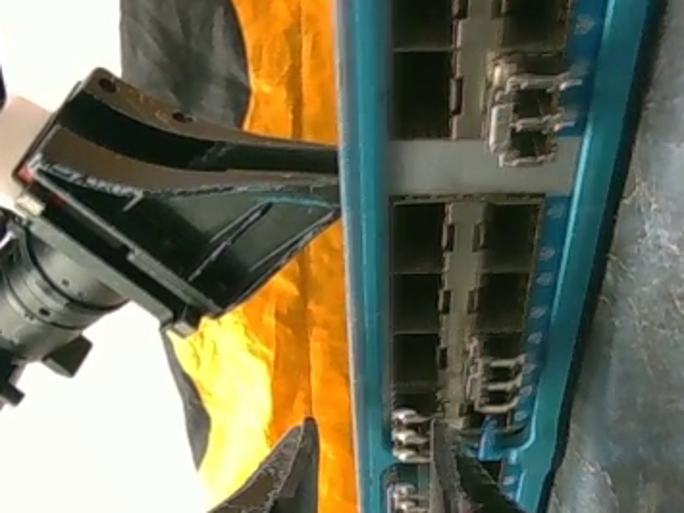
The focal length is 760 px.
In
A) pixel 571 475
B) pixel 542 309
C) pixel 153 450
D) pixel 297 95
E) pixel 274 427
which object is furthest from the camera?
pixel 153 450

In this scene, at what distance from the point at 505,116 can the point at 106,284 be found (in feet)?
0.893

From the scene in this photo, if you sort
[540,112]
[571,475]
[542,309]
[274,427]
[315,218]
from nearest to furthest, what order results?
[540,112] < [542,309] < [571,475] < [315,218] < [274,427]

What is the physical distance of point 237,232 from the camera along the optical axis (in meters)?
0.320

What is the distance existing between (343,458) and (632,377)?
395 millimetres

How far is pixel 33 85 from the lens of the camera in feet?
2.374

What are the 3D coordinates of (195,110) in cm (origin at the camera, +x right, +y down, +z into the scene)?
(-8.5, -8.4, 45.8)

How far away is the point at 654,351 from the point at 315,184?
214 mm

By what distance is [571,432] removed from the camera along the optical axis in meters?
0.153

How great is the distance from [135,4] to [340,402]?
262 mm

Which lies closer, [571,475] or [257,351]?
[571,475]

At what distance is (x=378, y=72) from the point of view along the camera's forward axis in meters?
0.108

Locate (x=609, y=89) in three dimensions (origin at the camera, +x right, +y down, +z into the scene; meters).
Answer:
(0.039, -0.024, 0.110)

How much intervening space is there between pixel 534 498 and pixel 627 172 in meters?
0.079

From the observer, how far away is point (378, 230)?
0.123 m

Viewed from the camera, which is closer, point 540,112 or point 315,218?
point 540,112

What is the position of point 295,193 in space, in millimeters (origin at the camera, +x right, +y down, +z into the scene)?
(-18, -25, 309)

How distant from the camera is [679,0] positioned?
0.332ft

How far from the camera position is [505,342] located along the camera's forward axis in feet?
0.449

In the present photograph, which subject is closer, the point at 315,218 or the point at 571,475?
the point at 571,475

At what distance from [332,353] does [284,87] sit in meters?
0.163

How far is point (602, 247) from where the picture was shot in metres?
0.130

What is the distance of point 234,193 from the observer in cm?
31.0
